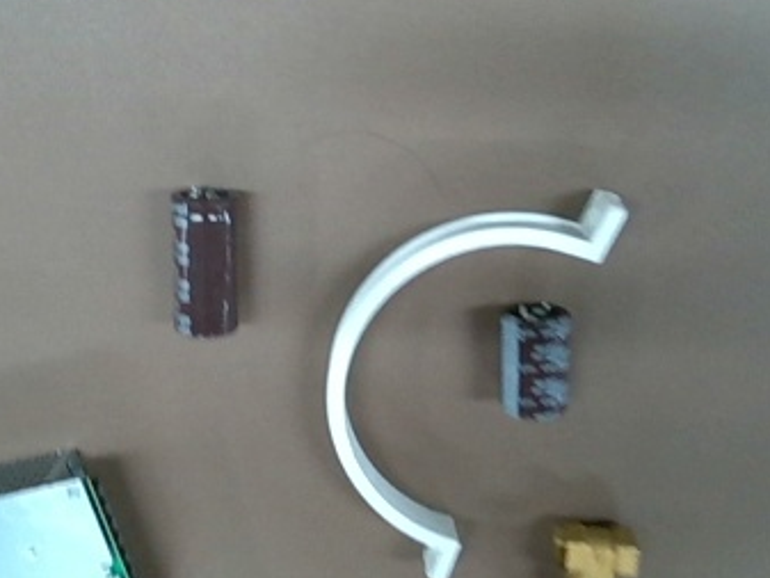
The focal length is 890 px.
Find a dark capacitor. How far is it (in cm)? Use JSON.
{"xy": [542, 359], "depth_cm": 38.4}
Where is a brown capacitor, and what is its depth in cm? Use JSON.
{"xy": [209, 261], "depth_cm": 37.9}
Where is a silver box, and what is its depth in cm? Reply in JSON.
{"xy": [1, 567], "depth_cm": 41.4}
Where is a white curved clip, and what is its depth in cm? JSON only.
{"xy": [341, 403], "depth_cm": 40.0}
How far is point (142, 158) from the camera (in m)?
0.391
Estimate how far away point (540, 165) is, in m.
0.386
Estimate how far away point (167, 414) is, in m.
0.429
